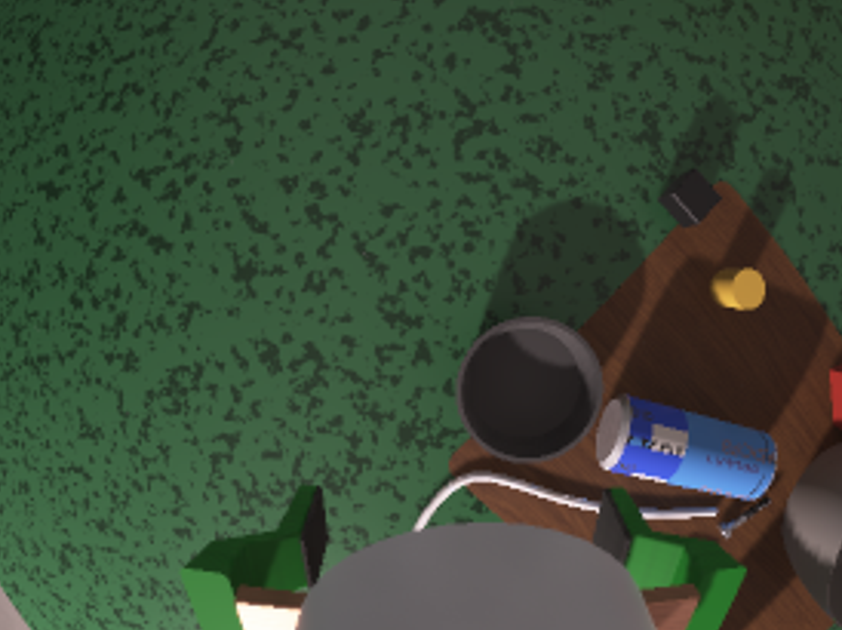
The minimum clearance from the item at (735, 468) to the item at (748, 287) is 8.1 cm.
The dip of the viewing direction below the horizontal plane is 85°.
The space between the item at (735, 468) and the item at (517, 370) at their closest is 1.3 cm.
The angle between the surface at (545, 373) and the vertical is 90°.
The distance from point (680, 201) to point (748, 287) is 7.7 cm.
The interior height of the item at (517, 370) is 2.8 cm.
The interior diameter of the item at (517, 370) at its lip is 9.1 cm.
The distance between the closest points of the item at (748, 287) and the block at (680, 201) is 4.3 cm.
